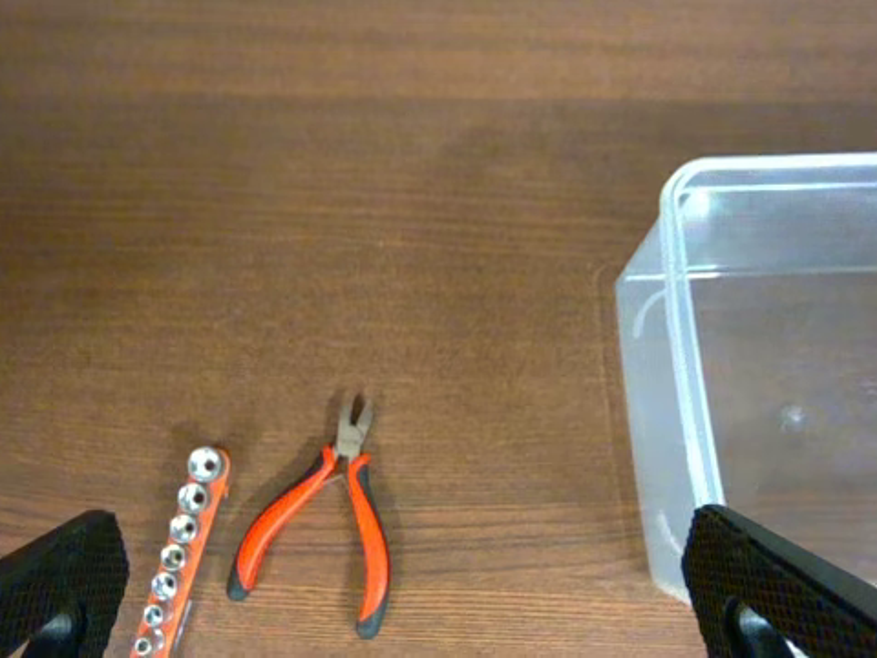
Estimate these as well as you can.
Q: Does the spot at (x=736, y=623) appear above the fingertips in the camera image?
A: no
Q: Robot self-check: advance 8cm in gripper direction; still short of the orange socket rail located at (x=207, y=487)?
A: yes
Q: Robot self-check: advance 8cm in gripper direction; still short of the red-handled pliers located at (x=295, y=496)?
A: yes
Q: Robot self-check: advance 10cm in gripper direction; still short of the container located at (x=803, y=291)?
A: yes
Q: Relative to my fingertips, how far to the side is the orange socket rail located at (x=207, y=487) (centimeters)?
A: left by 9.6cm
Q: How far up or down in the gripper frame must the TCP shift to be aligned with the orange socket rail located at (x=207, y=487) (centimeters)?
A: down by 12.0cm
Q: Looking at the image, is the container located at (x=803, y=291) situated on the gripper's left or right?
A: right
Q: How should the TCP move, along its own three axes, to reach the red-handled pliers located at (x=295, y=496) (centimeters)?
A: left by 5.4cm, down by 12.5cm and forward by 15.0cm
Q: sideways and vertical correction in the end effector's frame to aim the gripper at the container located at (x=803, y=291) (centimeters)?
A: right by 21.7cm and down by 5.1cm
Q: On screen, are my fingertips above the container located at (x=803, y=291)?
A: no
